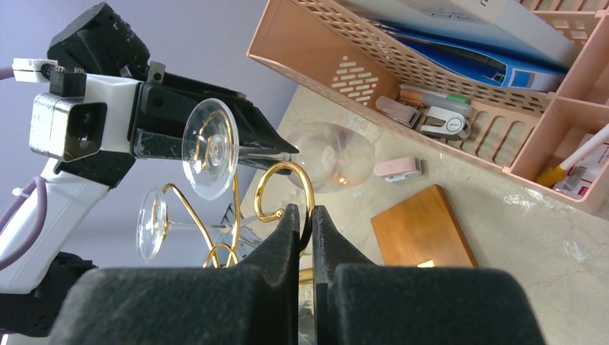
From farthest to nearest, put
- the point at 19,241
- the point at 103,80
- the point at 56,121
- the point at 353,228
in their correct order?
the point at 353,228
the point at 19,241
the point at 103,80
the point at 56,121

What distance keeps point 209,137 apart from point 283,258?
0.521 feet

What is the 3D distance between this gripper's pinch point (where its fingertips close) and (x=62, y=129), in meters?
0.172

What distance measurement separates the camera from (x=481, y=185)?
1.340 ft

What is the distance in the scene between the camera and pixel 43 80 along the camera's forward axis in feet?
0.676

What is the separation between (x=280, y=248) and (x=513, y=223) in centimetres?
38.2

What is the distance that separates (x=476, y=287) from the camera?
0.108 ft

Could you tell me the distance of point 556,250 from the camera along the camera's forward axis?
338 mm

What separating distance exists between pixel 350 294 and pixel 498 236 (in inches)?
16.56

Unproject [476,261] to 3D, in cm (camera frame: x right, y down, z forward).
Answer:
(21.1, 10.6, 39.4)

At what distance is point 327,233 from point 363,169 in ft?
0.747

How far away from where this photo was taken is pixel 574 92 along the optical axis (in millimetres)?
307

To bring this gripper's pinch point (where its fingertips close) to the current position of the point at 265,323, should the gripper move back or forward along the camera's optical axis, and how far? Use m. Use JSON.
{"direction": "back", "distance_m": 0.106}

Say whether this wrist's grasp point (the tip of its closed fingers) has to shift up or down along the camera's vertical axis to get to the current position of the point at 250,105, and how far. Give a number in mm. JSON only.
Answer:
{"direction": "up", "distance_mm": 83}

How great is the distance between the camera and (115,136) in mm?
243

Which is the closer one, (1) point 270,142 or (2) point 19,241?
(1) point 270,142

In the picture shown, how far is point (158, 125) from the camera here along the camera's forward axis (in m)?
0.243

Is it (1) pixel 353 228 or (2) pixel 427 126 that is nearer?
(2) pixel 427 126

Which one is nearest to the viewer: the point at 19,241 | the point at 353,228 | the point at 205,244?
the point at 19,241

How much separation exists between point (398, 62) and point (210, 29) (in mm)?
411

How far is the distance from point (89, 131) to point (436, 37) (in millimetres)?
322

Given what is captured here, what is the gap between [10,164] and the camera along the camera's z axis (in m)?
0.568

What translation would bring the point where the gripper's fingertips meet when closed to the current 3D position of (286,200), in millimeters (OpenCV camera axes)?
(-51, 37, 550)

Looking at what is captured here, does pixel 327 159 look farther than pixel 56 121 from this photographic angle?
Yes

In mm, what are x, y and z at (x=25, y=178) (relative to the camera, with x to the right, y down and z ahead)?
(-547, 2, 592)

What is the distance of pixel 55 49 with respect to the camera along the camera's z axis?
0.255 m

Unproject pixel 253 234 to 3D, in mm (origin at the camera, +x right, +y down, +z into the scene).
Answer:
(-139, 140, 771)
